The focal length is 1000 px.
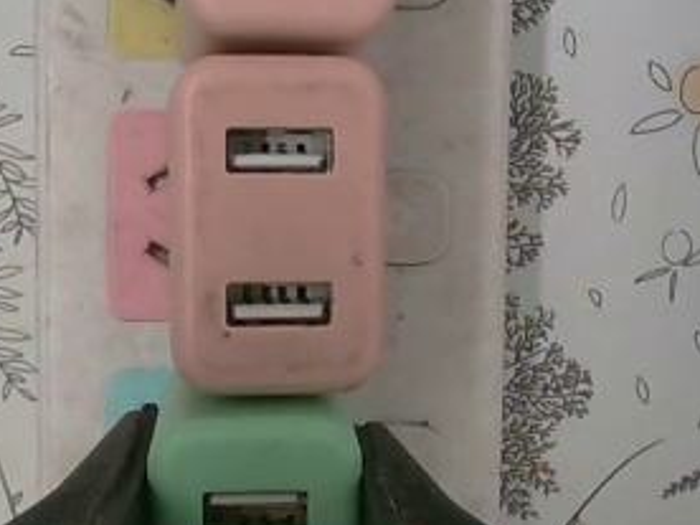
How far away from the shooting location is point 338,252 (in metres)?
0.12

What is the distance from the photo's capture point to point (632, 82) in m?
0.20

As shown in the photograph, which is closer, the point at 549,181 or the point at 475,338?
the point at 475,338

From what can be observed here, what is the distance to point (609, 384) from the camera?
0.21m

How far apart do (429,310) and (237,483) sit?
0.06m

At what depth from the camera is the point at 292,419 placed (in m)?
0.12

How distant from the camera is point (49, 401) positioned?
6.29 inches

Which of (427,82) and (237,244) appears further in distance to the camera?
(427,82)

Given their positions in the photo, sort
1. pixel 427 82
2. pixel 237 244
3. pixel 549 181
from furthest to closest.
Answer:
pixel 549 181 > pixel 427 82 > pixel 237 244

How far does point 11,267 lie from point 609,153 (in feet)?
0.39

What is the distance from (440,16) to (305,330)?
0.224ft

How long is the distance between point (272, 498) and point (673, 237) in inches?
4.70

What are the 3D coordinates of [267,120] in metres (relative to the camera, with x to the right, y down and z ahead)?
(-0.010, -0.017, 0.121)

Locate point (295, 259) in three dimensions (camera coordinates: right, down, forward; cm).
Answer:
(-0.7, 0.0, 12.3)

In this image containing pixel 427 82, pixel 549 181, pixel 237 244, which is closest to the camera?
pixel 237 244

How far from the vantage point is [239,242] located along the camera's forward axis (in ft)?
0.40

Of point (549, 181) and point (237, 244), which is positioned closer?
point (237, 244)

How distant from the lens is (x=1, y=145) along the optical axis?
184mm

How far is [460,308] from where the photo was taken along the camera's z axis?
171 mm

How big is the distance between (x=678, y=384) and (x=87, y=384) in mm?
120

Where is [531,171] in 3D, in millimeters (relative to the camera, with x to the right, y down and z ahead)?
(35, -18, 201)

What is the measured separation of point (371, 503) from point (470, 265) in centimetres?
6.8

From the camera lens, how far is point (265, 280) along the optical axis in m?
0.12
